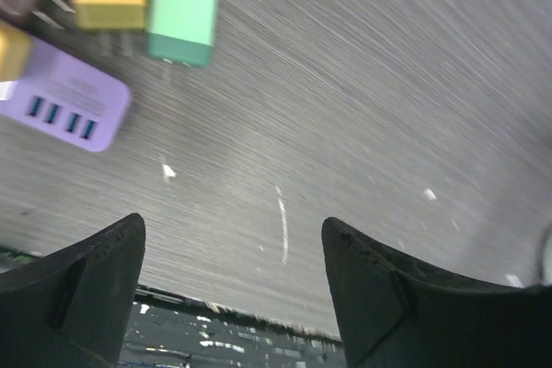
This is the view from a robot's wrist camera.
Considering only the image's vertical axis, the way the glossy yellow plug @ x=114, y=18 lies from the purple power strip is up.
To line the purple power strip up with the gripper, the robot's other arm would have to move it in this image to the right.
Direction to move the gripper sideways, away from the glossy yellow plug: right.
